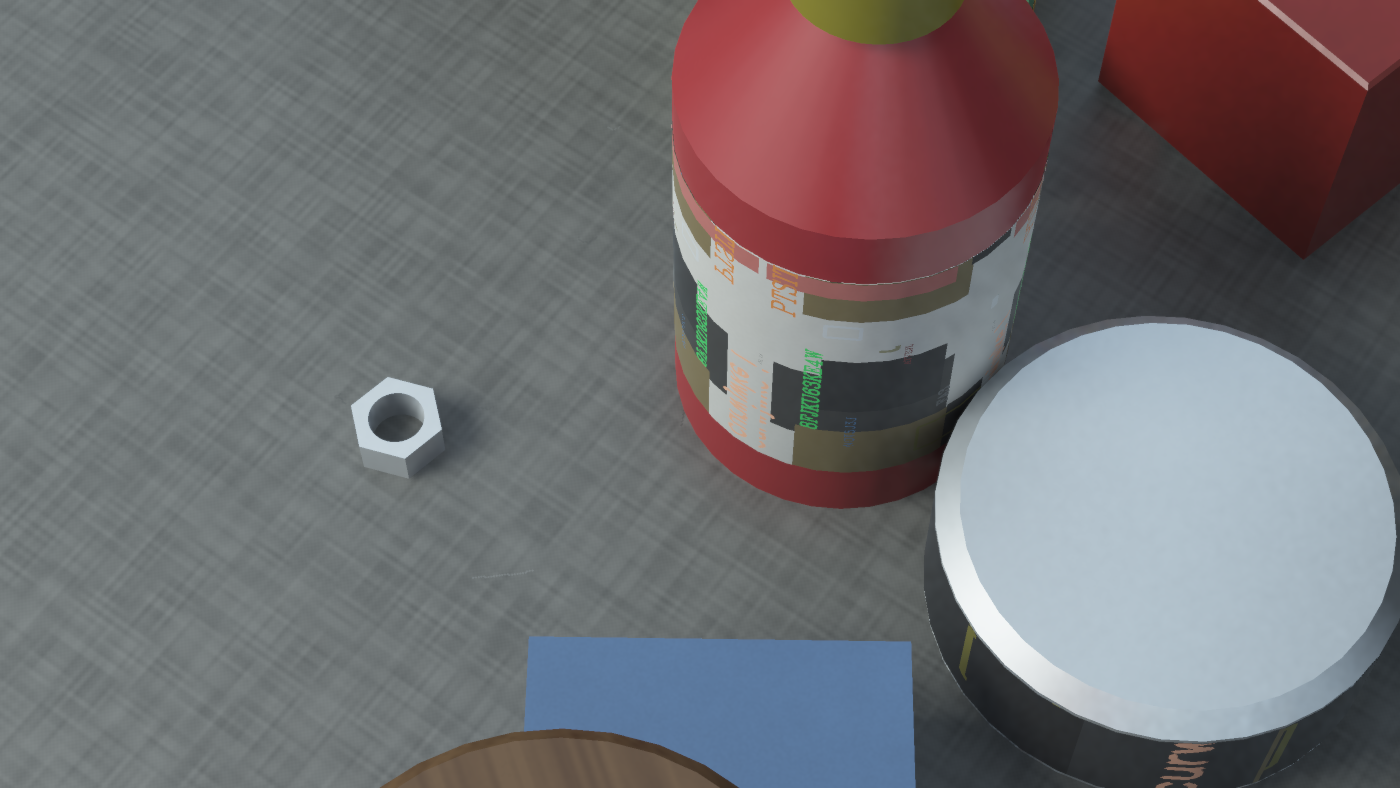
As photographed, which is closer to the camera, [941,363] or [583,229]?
[941,363]

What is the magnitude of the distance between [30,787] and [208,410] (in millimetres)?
82

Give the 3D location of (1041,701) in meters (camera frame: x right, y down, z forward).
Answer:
(0.059, 0.053, 0.444)

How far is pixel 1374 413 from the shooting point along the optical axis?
50.5cm

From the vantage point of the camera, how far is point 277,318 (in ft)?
1.692

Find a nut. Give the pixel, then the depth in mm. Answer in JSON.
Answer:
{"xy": [390, 405], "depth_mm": 501}

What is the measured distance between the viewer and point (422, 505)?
49.5 centimetres

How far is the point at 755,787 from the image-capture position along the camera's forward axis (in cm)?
43.1

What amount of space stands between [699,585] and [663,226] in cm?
8.2

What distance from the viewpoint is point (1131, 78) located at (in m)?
0.533

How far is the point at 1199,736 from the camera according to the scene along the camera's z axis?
1.435ft

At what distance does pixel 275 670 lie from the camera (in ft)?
1.567

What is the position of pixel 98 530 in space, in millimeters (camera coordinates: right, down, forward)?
(-115, 26, 492)

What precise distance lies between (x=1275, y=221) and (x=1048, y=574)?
113 millimetres

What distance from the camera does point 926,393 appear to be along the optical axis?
1.514 feet

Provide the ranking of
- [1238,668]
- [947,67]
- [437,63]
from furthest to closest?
[437,63] > [1238,668] > [947,67]

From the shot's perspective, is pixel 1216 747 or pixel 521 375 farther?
pixel 521 375

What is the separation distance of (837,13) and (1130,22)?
0.146m
